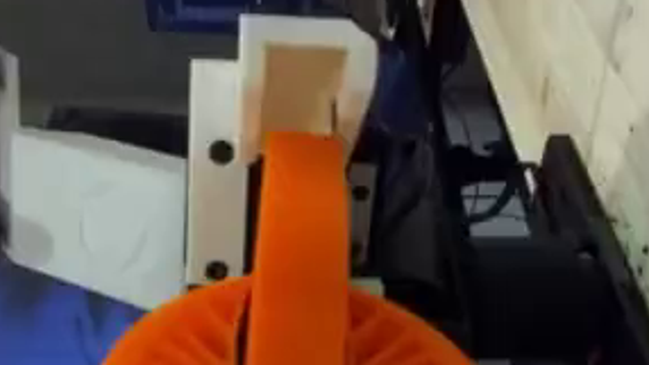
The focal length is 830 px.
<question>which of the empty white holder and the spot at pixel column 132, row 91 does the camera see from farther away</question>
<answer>spot at pixel column 132, row 91</answer>
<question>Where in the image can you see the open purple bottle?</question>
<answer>not visible</answer>
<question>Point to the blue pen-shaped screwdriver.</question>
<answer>blue pen-shaped screwdriver not found</answer>
